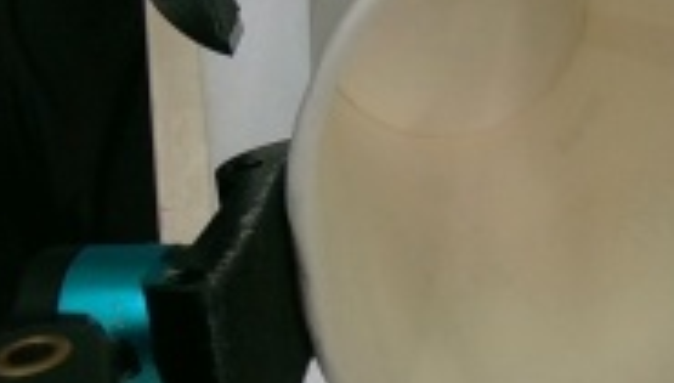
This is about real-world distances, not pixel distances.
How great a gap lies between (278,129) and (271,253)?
0.14 metres

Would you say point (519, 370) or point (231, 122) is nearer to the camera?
point (519, 370)

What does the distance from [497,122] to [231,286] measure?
90mm

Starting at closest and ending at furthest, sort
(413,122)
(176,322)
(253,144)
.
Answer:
(176,322) < (413,122) < (253,144)

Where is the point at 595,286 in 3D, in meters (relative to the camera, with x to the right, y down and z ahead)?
(0.041, 0.015, 0.120)

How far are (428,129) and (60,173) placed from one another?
0.22 metres

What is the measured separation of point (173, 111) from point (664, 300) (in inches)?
6.10

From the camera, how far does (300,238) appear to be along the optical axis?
91mm

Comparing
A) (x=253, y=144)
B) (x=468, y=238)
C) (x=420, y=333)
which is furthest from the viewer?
(x=253, y=144)

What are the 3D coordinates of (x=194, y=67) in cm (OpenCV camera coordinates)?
(-3.8, -3.4, 23.3)

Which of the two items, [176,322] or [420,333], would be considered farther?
[420,333]

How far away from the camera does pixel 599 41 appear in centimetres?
13.6

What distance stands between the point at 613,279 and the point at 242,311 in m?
0.07

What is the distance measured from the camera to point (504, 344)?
11.4 centimetres

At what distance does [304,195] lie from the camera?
87mm

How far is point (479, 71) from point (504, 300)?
0.05 m

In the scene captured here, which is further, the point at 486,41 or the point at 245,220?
the point at 486,41

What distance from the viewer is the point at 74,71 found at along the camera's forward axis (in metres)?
0.35

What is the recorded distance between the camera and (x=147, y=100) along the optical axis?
13.54 inches

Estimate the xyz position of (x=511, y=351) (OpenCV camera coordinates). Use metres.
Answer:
(0.026, 0.024, 0.114)

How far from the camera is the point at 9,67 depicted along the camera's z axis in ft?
1.14

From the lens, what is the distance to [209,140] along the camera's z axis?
22.6cm

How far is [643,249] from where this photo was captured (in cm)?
11.8
